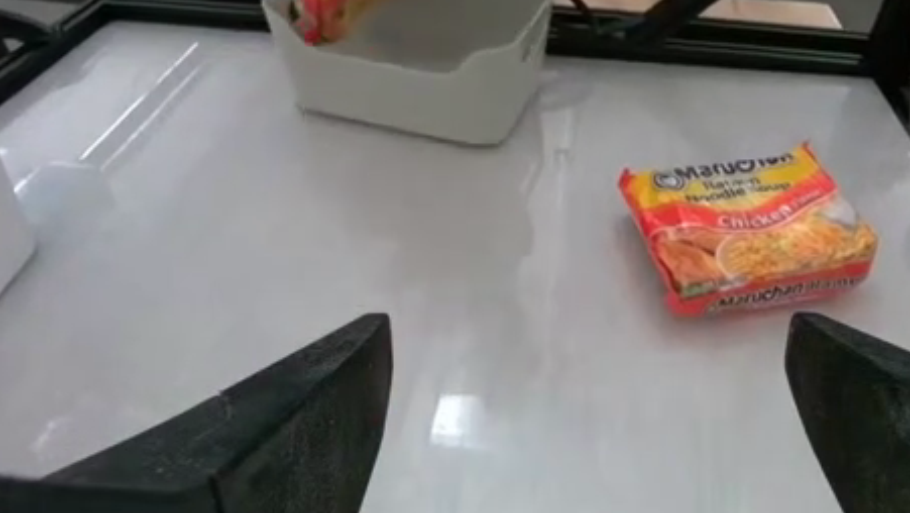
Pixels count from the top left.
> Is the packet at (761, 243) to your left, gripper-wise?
no
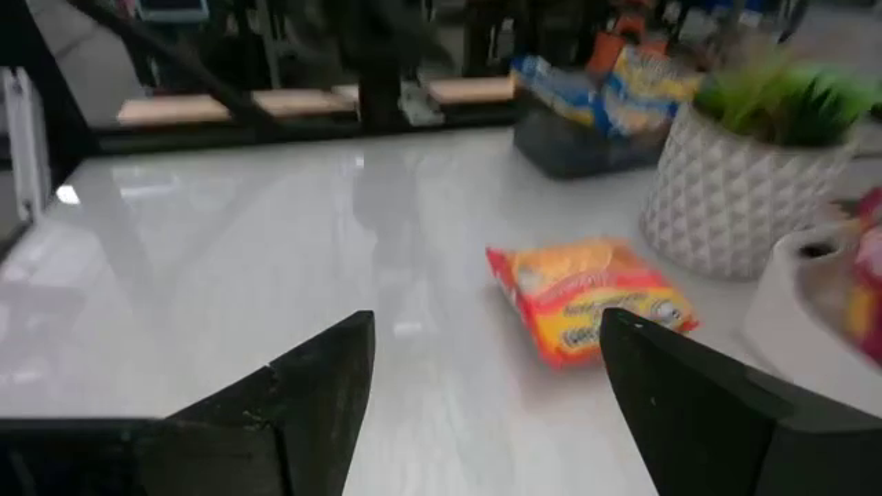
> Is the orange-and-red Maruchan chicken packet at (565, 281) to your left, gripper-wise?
no
